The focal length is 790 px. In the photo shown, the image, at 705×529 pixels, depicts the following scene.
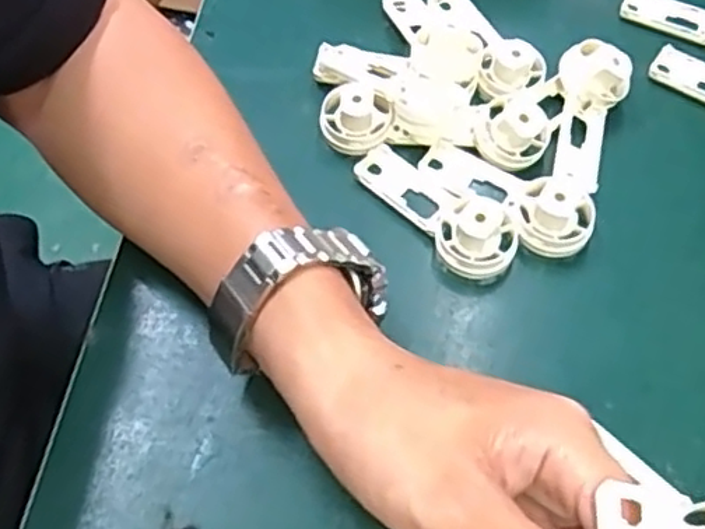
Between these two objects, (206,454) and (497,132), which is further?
(497,132)

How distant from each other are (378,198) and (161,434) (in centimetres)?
15.5

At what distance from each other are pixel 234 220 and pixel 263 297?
0.134 ft

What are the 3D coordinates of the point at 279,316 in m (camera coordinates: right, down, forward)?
(-0.028, 0.019, 0.308)

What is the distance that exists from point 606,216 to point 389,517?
216 millimetres

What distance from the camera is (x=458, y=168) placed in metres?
0.424

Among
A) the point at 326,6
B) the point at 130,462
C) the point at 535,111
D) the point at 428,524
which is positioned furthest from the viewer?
the point at 326,6

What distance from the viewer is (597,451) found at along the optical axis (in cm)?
27.0

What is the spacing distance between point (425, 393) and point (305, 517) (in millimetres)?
98

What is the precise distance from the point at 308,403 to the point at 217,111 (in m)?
0.152

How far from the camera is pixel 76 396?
1.218 feet

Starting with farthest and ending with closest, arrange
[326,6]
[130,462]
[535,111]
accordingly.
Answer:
[326,6] → [535,111] → [130,462]

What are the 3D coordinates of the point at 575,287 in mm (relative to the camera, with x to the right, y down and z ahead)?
(112, 10, 401)

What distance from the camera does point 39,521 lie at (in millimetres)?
346

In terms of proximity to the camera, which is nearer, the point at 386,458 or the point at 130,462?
the point at 386,458

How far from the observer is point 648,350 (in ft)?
1.248

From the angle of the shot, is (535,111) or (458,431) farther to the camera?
(535,111)

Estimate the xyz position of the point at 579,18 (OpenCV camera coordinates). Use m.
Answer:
(0.146, -0.157, 0.486)

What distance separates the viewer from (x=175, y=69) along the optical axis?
0.379 meters

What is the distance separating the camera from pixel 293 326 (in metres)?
0.303

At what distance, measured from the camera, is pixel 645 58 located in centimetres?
46.1

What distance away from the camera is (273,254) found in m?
0.315

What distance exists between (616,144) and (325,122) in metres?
0.165
